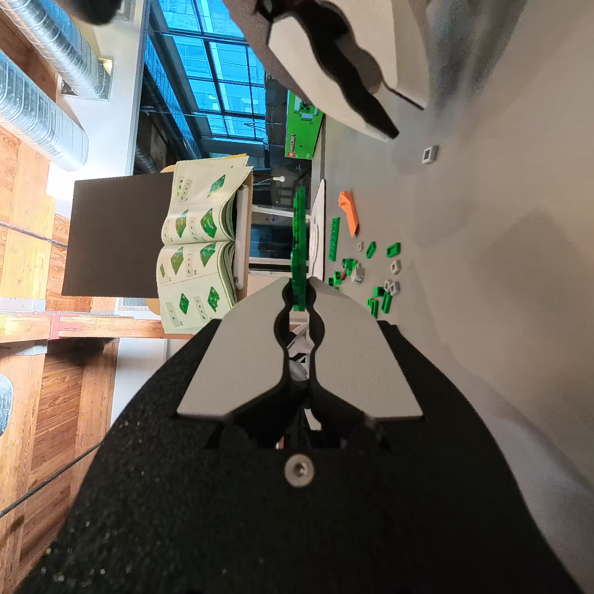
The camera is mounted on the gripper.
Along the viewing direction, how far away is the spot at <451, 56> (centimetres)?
~13.5 cm.
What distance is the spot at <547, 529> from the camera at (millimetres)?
~79 mm.
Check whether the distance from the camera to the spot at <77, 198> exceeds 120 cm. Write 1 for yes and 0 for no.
0
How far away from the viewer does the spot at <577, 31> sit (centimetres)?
~7.7 cm.
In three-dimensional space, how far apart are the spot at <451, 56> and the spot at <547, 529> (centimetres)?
~21.1 cm.
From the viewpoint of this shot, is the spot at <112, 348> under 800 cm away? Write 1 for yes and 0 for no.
1
